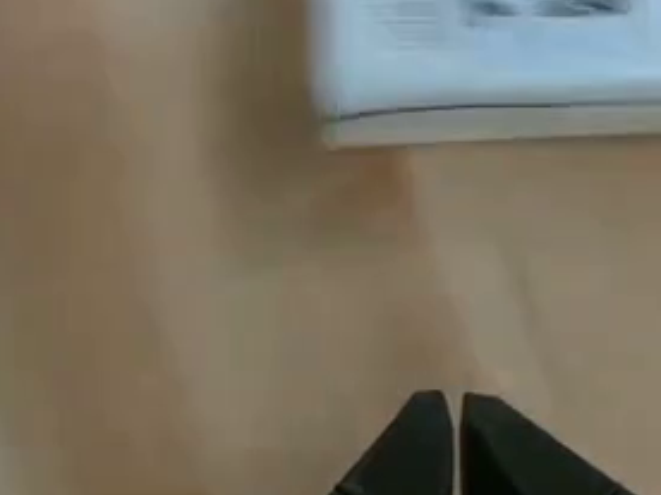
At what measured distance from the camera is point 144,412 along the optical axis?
127mm

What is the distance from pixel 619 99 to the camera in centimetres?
11.3

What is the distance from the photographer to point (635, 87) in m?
0.11

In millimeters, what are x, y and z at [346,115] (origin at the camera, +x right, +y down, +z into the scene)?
(3, -19, 117)

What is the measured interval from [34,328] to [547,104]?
3.52 inches

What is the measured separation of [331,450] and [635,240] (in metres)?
0.06

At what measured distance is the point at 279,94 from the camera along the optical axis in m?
0.14

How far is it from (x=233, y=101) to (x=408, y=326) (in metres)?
0.05

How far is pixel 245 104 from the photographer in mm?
139

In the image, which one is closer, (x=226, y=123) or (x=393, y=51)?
(x=393, y=51)

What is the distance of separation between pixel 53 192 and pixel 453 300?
0.231ft

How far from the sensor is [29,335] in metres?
0.13

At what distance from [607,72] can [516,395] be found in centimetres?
5.1

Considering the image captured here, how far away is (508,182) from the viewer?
0.13 metres

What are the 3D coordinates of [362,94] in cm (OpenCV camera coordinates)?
(0.5, -2.2, 11.4)

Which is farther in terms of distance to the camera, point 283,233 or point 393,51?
point 283,233

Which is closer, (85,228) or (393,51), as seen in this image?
(393,51)

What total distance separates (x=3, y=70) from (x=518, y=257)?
0.315 feet

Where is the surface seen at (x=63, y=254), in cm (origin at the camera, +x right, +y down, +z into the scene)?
(-4.4, 0.1, 13.5)

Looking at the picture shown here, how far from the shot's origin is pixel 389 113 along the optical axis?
0.380 feet

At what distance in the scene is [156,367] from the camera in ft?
0.42
